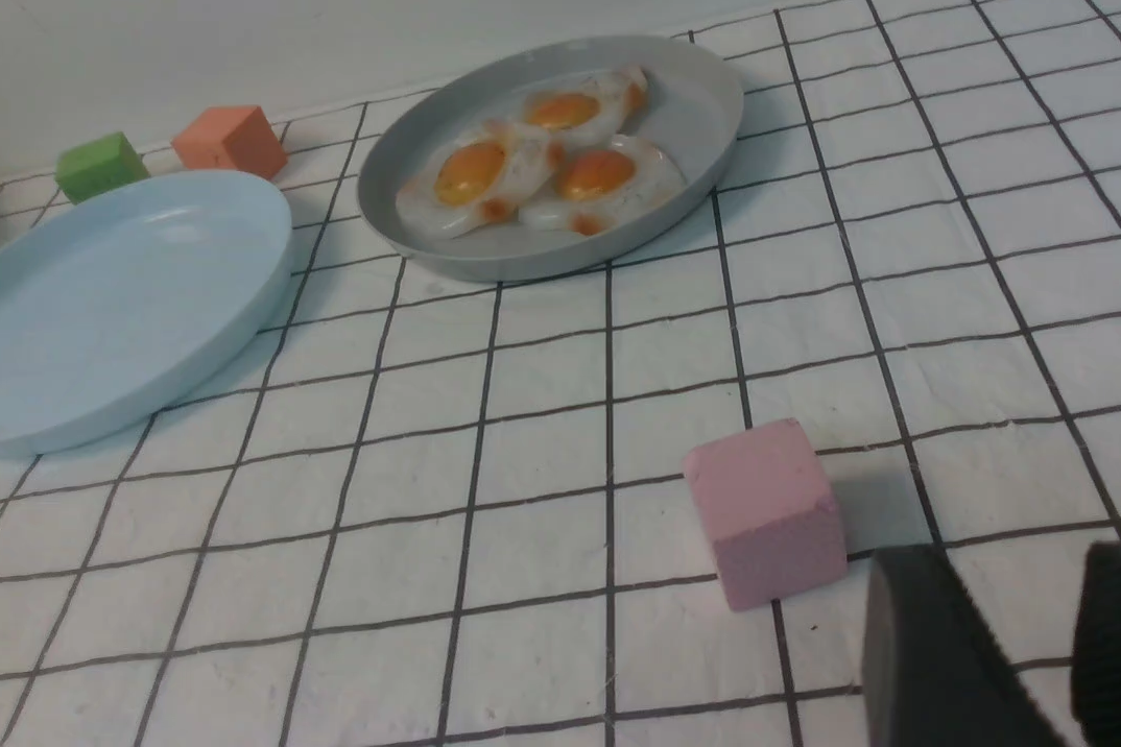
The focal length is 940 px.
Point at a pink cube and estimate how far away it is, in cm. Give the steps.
Pixel: (767, 512)
Edge pixels: (741, 432), (796, 594)
Span in pixels = sqrt((796 - 741)**2 + (594 - 432)**2) = 171 px
Physical span ~ 4.8 cm
Distance from the camera = focal length * physical span / span in pixels = 940 * 4.8 / 171 = 26.4 cm
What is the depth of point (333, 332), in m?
0.405
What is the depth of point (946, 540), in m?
0.269
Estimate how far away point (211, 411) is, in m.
0.384
